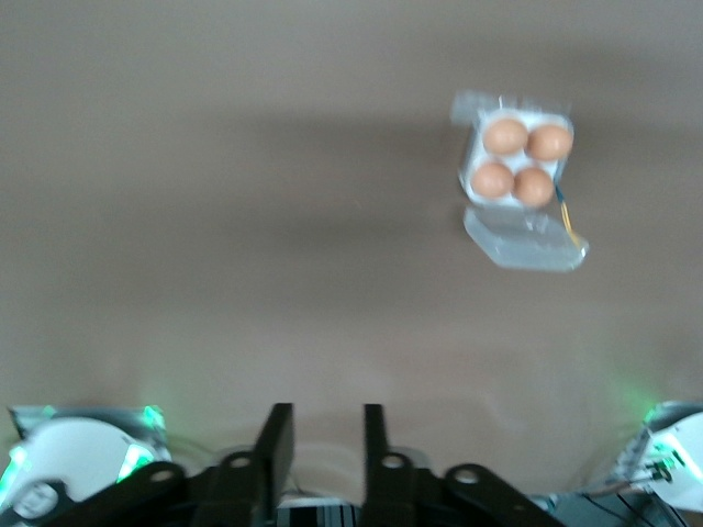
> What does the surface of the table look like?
It is a plain greyish-beige surface with soft, blurry darker shadows across it.
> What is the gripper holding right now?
The gripper isn't holding anything; its black jaws are apart with nothing between them.
> Tell me if the box at (475, 165) is nearer to the camera than 80cm. (Y/N)
Y
> What's the camera's distance to pixel (568, 265)? Report lengths in cm. A rough figure will do. Reply in plain English.
From the lens, pixel (568, 265) is about 42cm away.
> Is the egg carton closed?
No, it's open.
